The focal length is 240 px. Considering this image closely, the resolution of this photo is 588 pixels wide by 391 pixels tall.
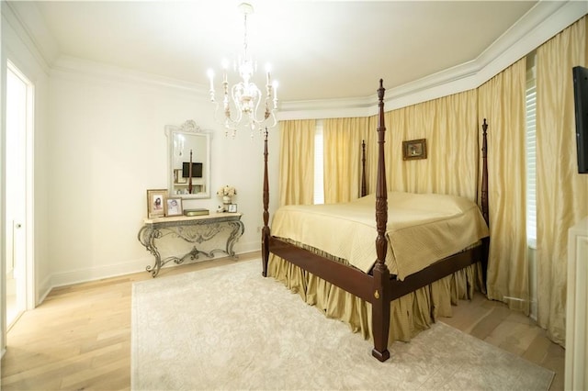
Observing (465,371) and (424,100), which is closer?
(465,371)

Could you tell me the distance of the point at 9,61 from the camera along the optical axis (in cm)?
187

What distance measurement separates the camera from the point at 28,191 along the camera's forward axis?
226cm

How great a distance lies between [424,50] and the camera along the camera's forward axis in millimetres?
2678

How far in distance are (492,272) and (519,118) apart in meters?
1.58

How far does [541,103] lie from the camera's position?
6.61ft

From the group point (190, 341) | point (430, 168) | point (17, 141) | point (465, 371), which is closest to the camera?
point (465, 371)

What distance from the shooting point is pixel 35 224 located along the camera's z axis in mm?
2348

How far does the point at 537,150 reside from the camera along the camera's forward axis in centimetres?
204

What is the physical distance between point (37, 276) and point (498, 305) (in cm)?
465

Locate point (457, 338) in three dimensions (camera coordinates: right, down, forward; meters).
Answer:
(1.27, 1.11, 1.86)

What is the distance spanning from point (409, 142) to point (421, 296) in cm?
251

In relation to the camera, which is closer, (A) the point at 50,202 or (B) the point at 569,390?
(B) the point at 569,390

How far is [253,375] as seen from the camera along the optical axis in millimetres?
1498

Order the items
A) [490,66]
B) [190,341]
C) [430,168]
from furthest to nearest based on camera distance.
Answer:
[430,168] → [490,66] → [190,341]

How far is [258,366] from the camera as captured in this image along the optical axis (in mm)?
1571

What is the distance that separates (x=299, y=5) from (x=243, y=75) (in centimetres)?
72

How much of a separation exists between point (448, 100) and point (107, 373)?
4465mm

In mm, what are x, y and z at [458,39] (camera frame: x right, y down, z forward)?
(1700, -1614, 2469)

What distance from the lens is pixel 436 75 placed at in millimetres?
3279

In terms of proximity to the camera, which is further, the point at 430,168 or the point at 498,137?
the point at 430,168

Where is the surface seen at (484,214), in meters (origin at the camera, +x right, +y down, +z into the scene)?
(2.23, 0.22, 2.80)

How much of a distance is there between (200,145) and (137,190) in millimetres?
1081
